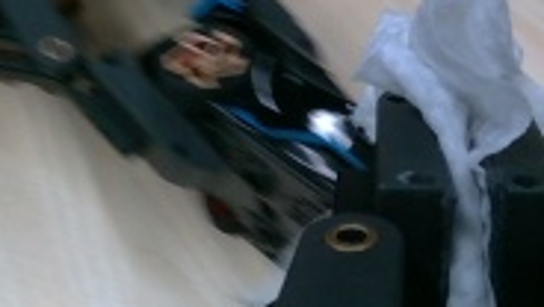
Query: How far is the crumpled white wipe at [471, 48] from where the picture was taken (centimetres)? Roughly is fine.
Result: Maybe 9 cm.
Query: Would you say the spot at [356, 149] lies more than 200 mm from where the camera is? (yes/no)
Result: No.
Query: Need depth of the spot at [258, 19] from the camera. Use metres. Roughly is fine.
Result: The camera is 0.16 m from the spot at [258, 19].
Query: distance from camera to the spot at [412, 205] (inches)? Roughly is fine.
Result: It's about 3 in away.
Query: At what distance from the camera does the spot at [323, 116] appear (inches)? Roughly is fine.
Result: Depth: 6 in.
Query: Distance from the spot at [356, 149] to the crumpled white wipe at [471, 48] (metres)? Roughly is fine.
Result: Somewhere around 0.04 m.
